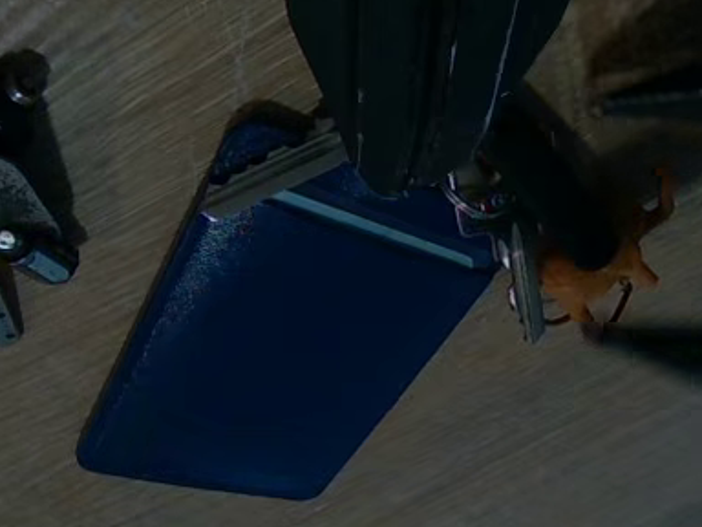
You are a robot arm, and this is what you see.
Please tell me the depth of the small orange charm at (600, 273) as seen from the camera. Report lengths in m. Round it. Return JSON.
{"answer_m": 0.17}
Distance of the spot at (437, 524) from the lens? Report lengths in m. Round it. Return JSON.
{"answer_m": 0.23}
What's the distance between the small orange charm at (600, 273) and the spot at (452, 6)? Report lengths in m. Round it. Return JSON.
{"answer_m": 0.11}
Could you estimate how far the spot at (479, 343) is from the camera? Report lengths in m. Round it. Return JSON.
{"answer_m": 0.19}
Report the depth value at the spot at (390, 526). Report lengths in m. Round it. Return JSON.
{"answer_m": 0.23}
